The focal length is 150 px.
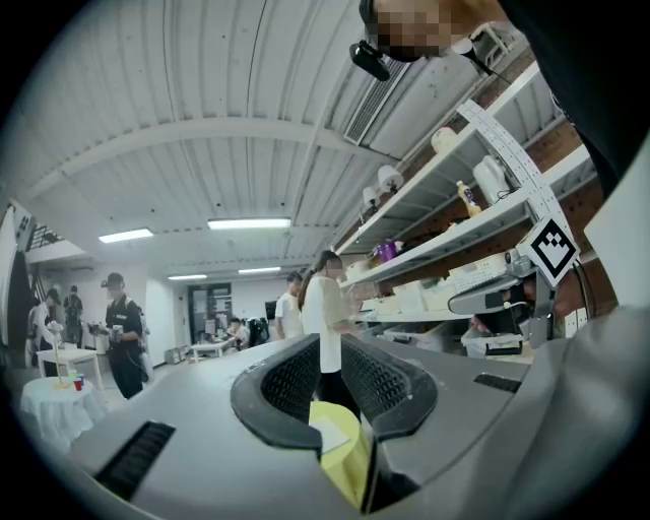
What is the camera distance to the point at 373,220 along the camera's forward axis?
1.302 metres

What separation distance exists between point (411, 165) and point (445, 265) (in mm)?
1179

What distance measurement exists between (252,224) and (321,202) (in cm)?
119.6

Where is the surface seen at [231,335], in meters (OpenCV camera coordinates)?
(-2.297, 1.854, 3.057)

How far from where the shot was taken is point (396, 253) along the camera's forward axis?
120.8 cm

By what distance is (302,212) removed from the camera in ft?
8.909

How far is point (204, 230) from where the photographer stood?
241.4 centimetres

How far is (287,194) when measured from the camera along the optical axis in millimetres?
2196

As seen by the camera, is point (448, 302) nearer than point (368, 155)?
Yes

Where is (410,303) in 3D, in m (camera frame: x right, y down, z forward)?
(0.602, 0.330, 1.011)

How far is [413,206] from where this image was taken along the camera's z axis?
3.799 ft

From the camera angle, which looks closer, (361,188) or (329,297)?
(329,297)

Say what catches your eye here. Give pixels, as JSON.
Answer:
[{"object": "white page", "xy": [327, 435]}, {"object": "table", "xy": [344, 462]}]

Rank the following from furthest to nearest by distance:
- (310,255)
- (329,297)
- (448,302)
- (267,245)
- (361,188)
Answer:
(310,255)
(267,245)
(361,188)
(329,297)
(448,302)

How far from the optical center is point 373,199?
55.49 inches

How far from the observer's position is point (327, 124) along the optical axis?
1300mm

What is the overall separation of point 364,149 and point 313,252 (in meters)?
3.530

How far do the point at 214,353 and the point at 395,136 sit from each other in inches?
165.20
